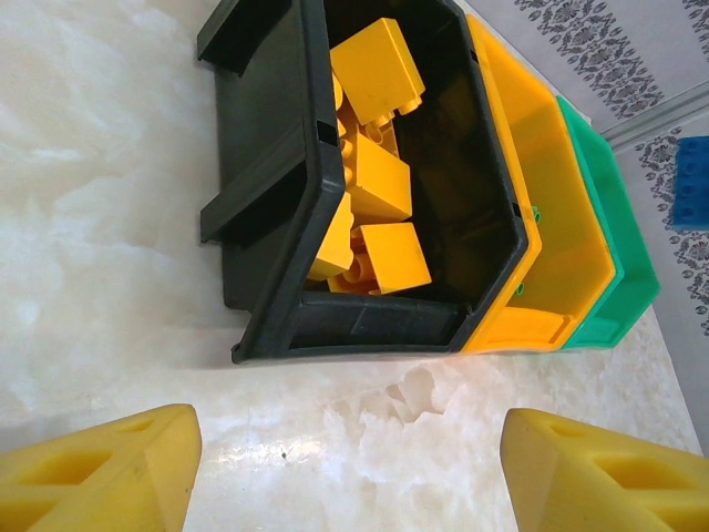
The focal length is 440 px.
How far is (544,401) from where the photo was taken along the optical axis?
12.92 inches

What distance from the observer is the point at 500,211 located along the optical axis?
0.649 feet

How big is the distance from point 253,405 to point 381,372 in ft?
0.247

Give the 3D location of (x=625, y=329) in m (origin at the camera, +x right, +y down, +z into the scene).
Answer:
(0.236, 0.051, 0.366)

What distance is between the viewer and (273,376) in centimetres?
17.8

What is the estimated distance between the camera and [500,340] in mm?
239

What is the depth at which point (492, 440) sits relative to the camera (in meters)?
0.266

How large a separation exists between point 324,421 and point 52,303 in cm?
11.2

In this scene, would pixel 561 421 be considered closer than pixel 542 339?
Yes

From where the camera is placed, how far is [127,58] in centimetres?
17.8

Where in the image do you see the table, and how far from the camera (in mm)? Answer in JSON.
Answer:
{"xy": [100, 222], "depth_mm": 151}

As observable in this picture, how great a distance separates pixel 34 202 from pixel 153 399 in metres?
0.074

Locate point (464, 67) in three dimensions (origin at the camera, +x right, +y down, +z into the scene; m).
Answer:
(0.060, -0.104, 0.222)

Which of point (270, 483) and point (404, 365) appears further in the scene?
point (404, 365)

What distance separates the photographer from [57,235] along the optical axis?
5.52 inches

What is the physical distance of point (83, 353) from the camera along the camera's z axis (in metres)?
0.135

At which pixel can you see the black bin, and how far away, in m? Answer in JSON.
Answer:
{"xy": [321, 166], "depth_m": 0.118}

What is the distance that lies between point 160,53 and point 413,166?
5.29 inches
